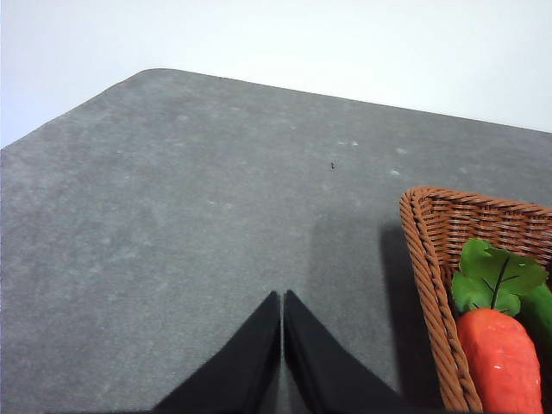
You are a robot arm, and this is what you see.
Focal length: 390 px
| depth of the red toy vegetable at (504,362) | 0.206 metres |
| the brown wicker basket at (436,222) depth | 0.329 metres |
